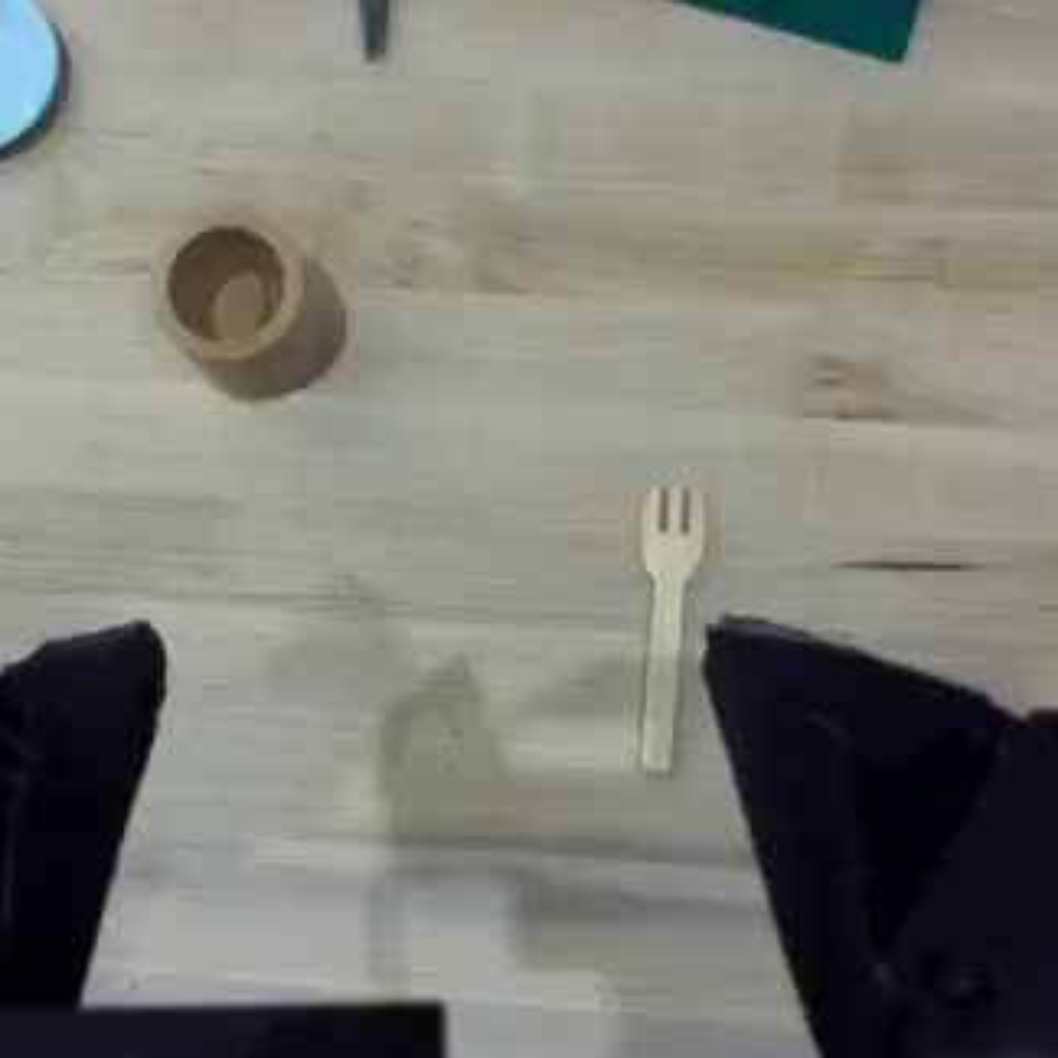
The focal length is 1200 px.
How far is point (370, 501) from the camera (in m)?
0.485
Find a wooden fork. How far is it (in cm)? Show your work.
Pixel: (664, 618)
Opposite edges: (672, 488), (672, 742)
Size in the image = 742 - 488 = 254 px
Actual size: about 10.1 cm
Distance = focal length * actual size / size in the image = 1200 * 10.1 / 254 = 47.7 cm
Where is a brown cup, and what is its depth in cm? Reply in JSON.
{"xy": [240, 305], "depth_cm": 46.8}
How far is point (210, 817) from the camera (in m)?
0.472
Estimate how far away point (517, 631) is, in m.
0.476
